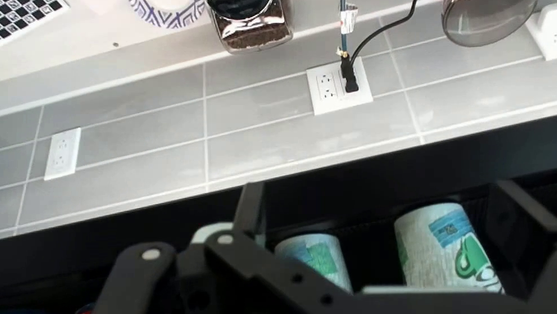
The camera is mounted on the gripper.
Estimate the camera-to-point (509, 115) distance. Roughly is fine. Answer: Around 71 cm
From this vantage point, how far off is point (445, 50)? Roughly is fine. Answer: Around 80 cm
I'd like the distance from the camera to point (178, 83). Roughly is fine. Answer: Around 93 cm
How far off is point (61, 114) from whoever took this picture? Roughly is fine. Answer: Around 97 cm
